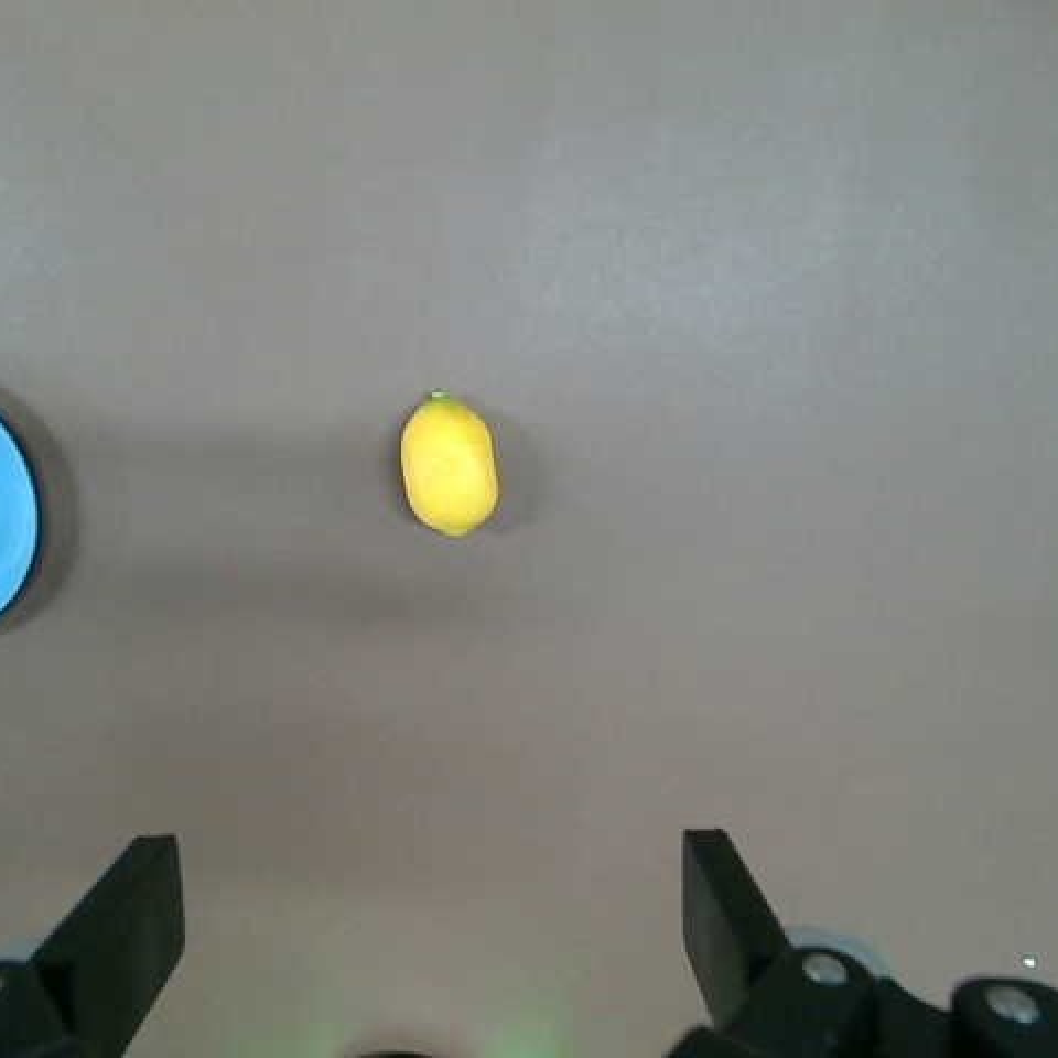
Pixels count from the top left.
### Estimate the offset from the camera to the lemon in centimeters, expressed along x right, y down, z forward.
[-2.6, -4.9, 53.0]

